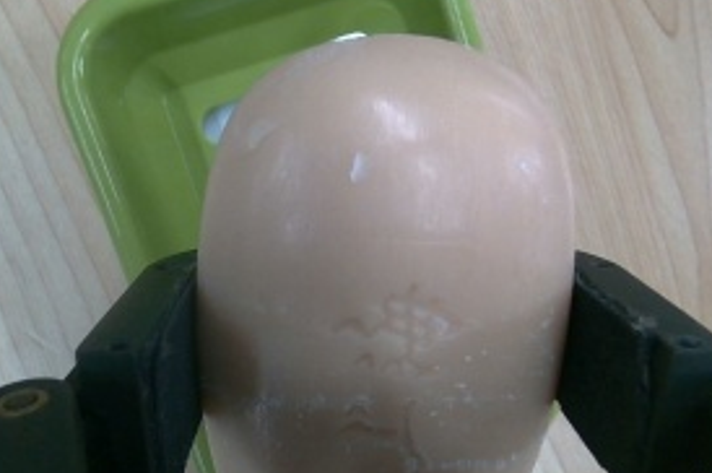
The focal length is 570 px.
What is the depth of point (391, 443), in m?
0.08
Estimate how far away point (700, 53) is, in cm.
16.9
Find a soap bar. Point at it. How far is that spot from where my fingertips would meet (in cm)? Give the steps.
Where the fingertips would meet: pixel (389, 305), depth ≈ 11.2 cm
Soap bar: pixel (388, 253), depth ≈ 7.3 cm
Ahead = object depth − fingertip depth = 7.3 − 11.2 = -3.9 cm
Right of the fingertips ≈ -0.3 cm
Down from the fingertips ≈ -0.9 cm
Total distance = √(ahead² + right² + down²) = √((-3.9)² + (-0.3)² + (-0.9)²) = 4.0 cm
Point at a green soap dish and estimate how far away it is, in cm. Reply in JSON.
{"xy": [183, 32], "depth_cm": 13.9}
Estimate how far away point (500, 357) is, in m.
0.08
